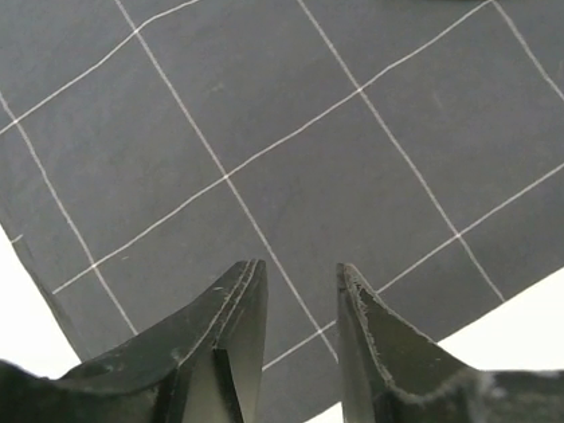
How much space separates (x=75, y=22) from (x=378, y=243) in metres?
0.22

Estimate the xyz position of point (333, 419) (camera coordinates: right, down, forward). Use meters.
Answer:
(0.027, 0.107, 0.269)

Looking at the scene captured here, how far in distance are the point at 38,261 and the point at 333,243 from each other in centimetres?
16.6

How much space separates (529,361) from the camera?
257mm

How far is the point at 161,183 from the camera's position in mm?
294

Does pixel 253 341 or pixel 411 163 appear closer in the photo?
pixel 253 341

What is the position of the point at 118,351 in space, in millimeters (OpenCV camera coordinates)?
(-26, 22, 84)

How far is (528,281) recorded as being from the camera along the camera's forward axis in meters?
0.26

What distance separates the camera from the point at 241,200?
28.7 cm

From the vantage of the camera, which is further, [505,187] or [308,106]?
[308,106]

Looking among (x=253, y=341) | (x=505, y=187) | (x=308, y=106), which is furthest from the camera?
(x=308, y=106)

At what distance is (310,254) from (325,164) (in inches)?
1.93

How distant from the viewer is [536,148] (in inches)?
10.55

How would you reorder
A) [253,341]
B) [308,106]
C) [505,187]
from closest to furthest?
[253,341], [505,187], [308,106]

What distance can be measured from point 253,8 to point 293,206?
0.12 m

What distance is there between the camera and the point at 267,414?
274 millimetres

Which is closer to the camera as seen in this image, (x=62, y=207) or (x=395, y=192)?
(x=395, y=192)

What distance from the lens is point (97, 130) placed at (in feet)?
1.00

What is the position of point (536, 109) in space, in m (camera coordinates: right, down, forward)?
(0.135, -0.054, 0.270)

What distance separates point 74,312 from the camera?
11.63 inches

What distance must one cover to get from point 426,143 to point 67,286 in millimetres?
212

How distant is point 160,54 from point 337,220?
0.14 m

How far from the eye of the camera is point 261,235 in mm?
283
